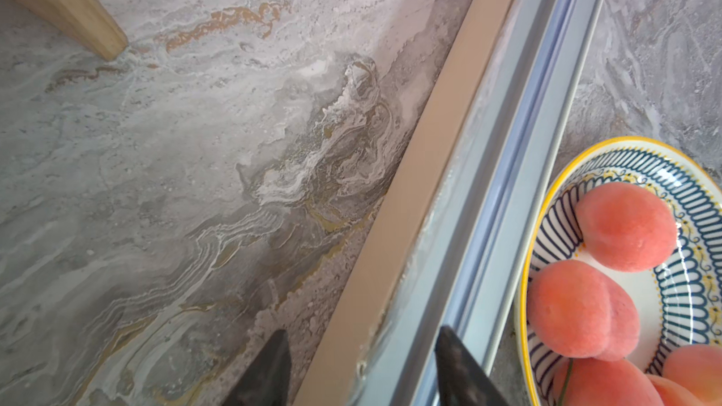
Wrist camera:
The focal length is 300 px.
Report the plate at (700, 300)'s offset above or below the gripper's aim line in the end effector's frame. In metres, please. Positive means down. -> 0.092
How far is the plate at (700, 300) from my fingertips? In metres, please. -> 0.282
